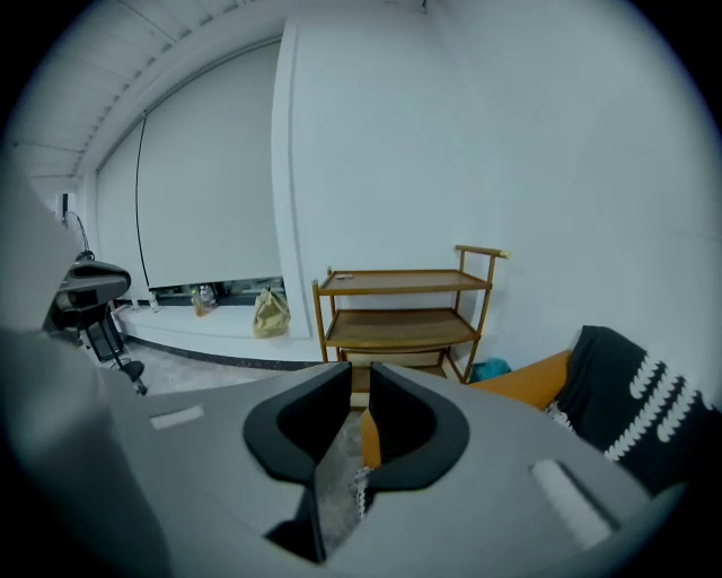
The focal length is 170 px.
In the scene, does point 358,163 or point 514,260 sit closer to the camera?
point 514,260

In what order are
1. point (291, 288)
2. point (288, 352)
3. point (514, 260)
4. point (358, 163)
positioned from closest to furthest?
1. point (514, 260)
2. point (358, 163)
3. point (291, 288)
4. point (288, 352)

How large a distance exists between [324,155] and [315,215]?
0.982 ft

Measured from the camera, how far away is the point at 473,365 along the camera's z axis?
67.4 centimetres

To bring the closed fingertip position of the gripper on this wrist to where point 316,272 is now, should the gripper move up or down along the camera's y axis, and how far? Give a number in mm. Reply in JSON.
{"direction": "up", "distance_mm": 113}

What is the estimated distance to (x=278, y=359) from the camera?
3.333 feet

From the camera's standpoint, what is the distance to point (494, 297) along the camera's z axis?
72.0 cm

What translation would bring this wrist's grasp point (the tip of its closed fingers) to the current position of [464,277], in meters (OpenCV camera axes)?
(0.470, -0.085, 0.586)

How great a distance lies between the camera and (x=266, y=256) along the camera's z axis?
39.10 inches

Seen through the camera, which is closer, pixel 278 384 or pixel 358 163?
pixel 278 384

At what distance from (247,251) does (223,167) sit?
597 mm

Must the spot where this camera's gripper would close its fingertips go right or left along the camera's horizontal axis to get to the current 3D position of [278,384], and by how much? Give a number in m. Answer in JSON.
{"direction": "left", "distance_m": 0.032}

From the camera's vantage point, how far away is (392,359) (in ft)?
3.218

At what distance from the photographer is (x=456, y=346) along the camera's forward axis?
89.6 cm

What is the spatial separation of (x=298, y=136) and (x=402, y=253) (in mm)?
798

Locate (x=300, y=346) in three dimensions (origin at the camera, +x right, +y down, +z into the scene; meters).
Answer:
(-0.372, 0.383, 0.988)

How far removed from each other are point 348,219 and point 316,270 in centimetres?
30.0

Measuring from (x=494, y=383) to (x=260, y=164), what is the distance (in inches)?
56.26

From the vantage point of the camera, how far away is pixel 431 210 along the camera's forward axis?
2.516 feet

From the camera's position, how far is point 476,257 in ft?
2.467

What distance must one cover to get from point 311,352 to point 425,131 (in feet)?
4.565

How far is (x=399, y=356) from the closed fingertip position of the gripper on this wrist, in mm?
978

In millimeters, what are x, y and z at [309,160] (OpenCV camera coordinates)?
(-247, -597, 700)

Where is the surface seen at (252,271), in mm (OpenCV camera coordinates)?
(-722, -85, 1020)

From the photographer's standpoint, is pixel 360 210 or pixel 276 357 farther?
pixel 276 357

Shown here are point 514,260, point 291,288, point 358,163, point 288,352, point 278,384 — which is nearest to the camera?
point 278,384

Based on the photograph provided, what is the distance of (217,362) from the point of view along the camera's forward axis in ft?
3.380
